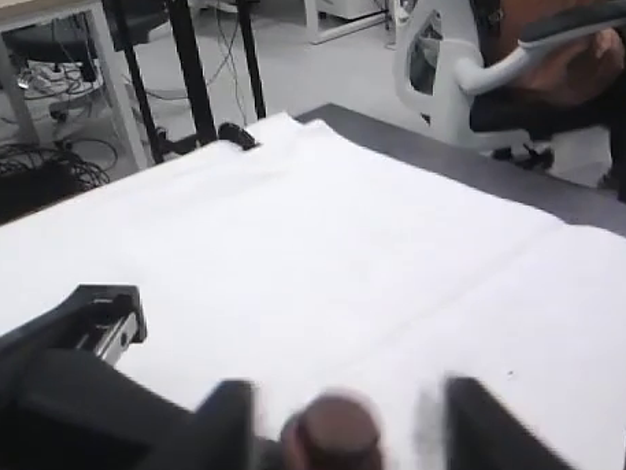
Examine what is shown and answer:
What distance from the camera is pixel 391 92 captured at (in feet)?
9.484

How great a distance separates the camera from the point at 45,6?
64.93 inches

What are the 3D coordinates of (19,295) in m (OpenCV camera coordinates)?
(-0.242, 0.050, 0.573)

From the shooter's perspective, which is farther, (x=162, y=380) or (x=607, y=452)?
(x=162, y=380)

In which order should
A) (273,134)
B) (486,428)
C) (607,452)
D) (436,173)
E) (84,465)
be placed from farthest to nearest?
(273,134) → (436,173) → (607,452) → (84,465) → (486,428)

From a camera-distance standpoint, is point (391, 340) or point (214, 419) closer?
point (214, 419)

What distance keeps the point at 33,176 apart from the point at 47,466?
233.8cm

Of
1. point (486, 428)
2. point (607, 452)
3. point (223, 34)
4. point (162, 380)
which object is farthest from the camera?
point (223, 34)

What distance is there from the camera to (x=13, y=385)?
0.526 feet

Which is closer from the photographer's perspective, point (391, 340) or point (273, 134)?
point (391, 340)

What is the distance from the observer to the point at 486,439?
92mm

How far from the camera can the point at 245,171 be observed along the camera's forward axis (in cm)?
71.8

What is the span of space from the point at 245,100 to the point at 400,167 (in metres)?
2.197

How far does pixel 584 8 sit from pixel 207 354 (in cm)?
120.9

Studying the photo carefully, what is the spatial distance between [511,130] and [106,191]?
3.615ft

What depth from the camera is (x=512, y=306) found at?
0.479m

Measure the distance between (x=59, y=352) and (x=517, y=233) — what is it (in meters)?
0.461

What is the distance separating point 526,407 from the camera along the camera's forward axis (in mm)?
400

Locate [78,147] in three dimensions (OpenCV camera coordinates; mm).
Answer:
(-914, -343, 2696)

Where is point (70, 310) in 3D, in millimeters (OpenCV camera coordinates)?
(-72, 22, 204)

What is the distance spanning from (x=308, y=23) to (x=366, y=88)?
903 mm

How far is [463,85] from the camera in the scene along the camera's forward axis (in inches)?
58.49

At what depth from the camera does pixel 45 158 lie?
2531 millimetres
